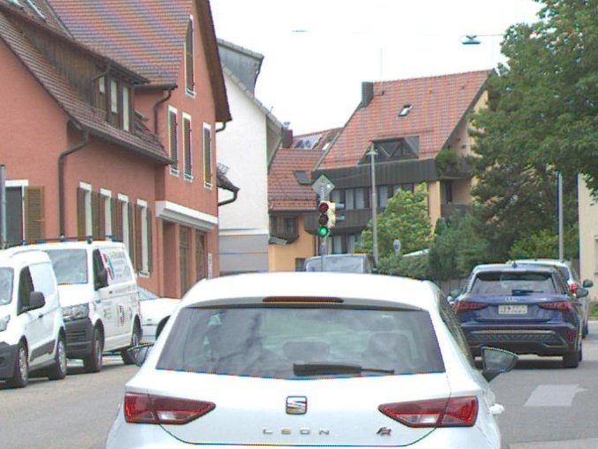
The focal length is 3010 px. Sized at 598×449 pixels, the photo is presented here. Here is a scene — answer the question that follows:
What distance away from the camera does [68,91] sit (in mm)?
64457

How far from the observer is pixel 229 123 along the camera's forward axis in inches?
3109

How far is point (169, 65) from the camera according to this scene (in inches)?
2919

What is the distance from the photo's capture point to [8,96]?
6467 centimetres

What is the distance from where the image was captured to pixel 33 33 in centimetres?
6439

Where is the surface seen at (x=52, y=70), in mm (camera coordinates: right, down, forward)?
(-5264, -3241, 64543)

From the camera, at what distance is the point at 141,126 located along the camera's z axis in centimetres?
6729

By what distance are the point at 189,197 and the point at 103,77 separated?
709cm

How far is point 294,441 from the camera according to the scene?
40.6ft

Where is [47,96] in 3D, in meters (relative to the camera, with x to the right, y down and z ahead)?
(-5.38, -2.71, 64.51)

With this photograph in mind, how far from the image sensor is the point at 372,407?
12.4 meters

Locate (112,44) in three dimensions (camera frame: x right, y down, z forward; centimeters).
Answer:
(-414, -395, 6714)

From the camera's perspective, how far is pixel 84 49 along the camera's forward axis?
6748cm
